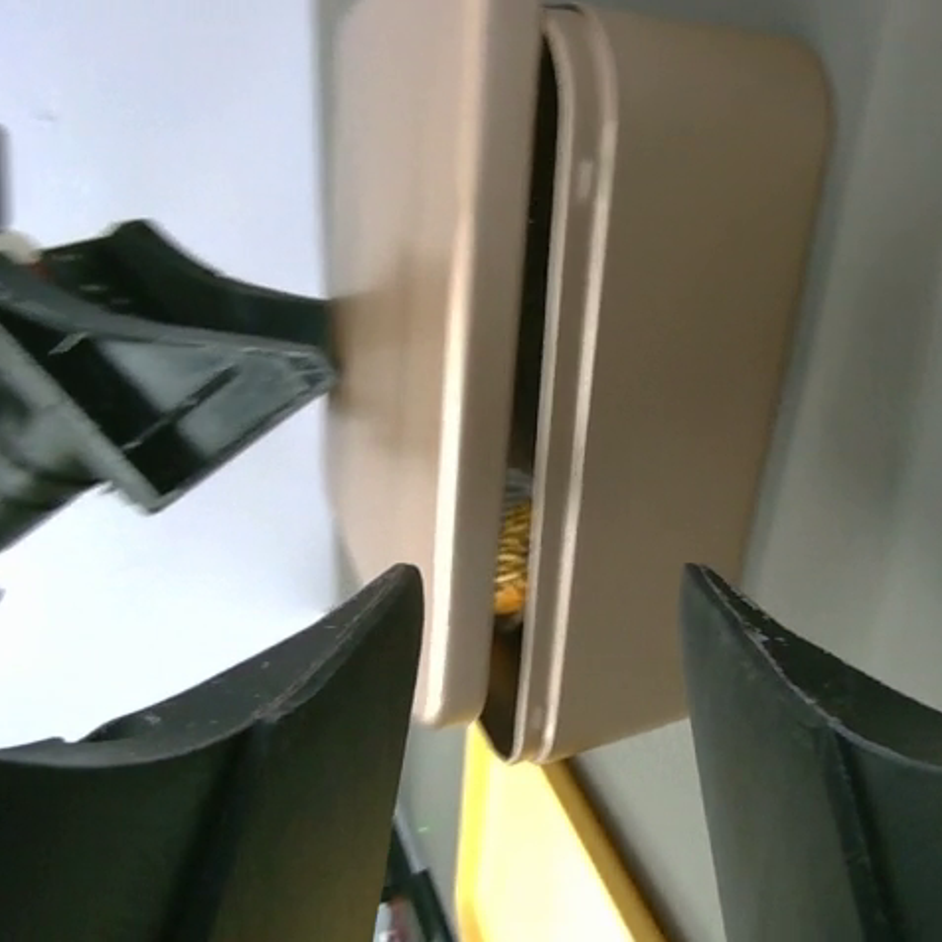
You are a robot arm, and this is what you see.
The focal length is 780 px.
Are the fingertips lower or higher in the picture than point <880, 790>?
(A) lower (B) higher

B

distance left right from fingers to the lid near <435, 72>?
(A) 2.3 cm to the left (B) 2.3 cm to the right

A

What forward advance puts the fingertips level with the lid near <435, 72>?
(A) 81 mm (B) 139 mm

A

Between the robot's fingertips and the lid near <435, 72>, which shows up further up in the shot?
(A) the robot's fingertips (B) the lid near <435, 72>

B

